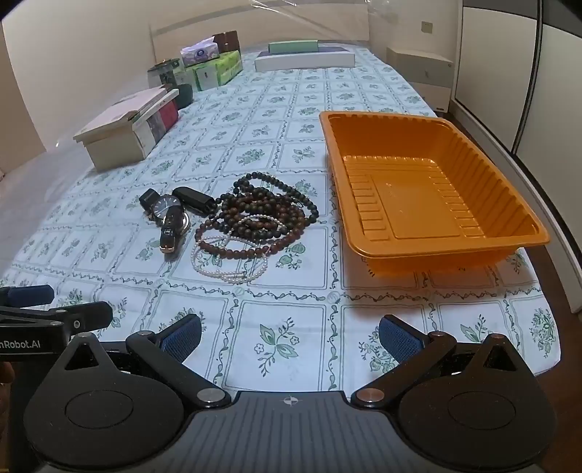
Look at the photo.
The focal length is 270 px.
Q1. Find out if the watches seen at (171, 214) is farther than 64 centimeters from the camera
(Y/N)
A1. N

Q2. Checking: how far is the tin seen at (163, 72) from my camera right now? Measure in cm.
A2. 58.3 centimeters

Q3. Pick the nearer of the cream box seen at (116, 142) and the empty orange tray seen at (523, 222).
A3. The empty orange tray

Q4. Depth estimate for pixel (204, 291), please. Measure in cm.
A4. 24.6 centimeters

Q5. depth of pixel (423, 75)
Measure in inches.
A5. 50.9 inches

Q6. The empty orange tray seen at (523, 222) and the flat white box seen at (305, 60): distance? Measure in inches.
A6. 34.4 inches

